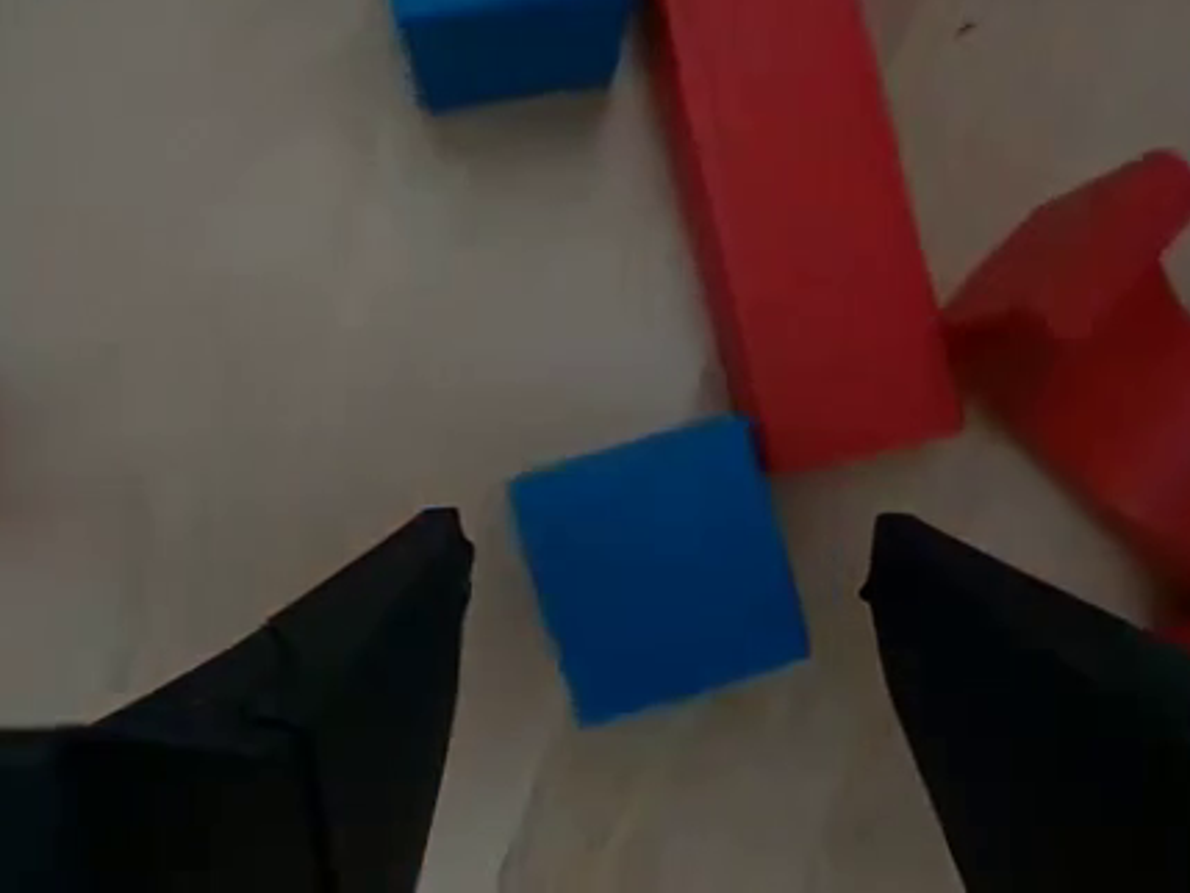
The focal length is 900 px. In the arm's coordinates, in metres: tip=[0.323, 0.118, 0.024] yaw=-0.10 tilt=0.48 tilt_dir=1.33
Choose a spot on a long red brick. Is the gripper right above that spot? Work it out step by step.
Long red brick: pixel (789, 173)
Spot straight below the gripper: (653, 548)
Gap right in the image ≈ 0.021 m
Gap up in the image ≈ 0.051 m
Image right, in the arm's axes = (cos(yaw), sin(yaw)) = (cos(-0.10), sin(-0.10)) = (0.995, -0.100)
Image up, in the arm's axes = (-sin(yaw), cos(yaw)) = (0.100, 0.995)
Move = gap right × image right + gap up × image up = 0.021 × (0.995, -0.100) + 0.051 × (0.100, 0.995) = (0.026, 0.049) m
New position = tip + move = (0.323, 0.118) + (0.026, 0.049) = (0.349, 0.167) m
Length of the move = √(0.026² + 0.049²) = 0.055 m
Lined up (within 0.02 m)? 0.055 ≥ 0.02, so no
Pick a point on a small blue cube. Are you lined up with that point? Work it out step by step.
Small blue cube: pixel (658, 569)
Spot straight below the gripper: (653, 548)
Gap right in the image ≈ 0.001 m
Gap up in the image ≈ -0.002 m
Image right, in the arm's axes = (cos(yaw), sin(yaw)) = (cos(-0.10), sin(-0.10)) = (0.995, -0.100)
Image up, in the arm's axes = (-sin(yaw), cos(yaw)) = (0.100, 0.995)
Move = gap right × image right + gap up × image up = 0.001 × (0.995, -0.100) + (-0.002) × (0.100, 0.995) = (0.001, -0.002) m
New position = tip + move = (0.323, 0.118) + (0.001, -0.002) = (0.324, 0.116) m
Length of the move = √(0.001² + (-0.002)²) = 0.002 m
Lined up (within 0.02 m)? 0.002 < 0.02, so yes
